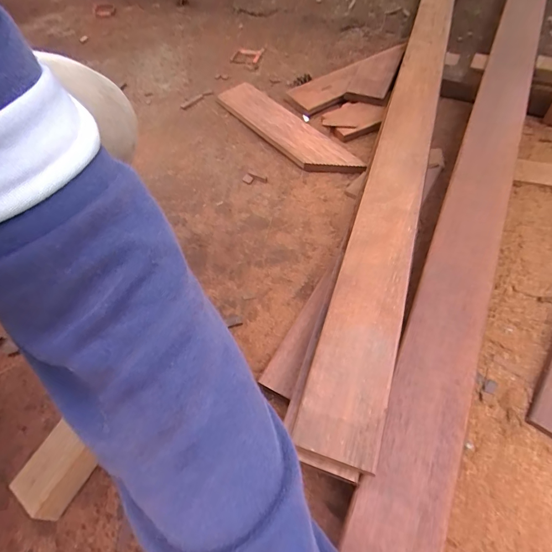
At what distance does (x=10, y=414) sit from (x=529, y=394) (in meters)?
0.680

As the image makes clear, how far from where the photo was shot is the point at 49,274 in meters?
0.164

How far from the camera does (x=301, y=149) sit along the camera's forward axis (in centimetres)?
75.1

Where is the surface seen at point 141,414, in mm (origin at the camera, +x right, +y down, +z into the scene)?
(-64, 66, 176)

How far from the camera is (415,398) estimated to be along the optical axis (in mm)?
413

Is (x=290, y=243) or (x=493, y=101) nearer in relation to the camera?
(x=290, y=243)

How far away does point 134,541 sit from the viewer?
1.364 ft

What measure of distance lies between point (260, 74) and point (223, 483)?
944mm

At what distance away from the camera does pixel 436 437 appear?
15.37 inches

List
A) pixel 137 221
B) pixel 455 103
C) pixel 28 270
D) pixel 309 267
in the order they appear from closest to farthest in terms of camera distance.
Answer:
1. pixel 28 270
2. pixel 137 221
3. pixel 309 267
4. pixel 455 103

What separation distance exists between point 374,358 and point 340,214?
0.329 metres

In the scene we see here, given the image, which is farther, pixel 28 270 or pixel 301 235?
pixel 301 235

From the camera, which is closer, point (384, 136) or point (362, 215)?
point (362, 215)

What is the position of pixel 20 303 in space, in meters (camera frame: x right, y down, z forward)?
(-0.115, 0.012, 0.168)

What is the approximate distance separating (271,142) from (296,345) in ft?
1.490

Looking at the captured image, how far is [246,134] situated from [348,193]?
0.892 ft

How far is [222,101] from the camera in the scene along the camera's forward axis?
0.837 metres

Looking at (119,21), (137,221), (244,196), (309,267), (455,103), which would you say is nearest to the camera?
(137,221)

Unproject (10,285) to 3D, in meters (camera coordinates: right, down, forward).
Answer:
(-0.117, 0.004, 0.164)

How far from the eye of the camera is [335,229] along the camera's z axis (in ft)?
2.170

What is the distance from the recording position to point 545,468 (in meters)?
0.433

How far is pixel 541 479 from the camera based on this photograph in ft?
1.403

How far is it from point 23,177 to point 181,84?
865 mm
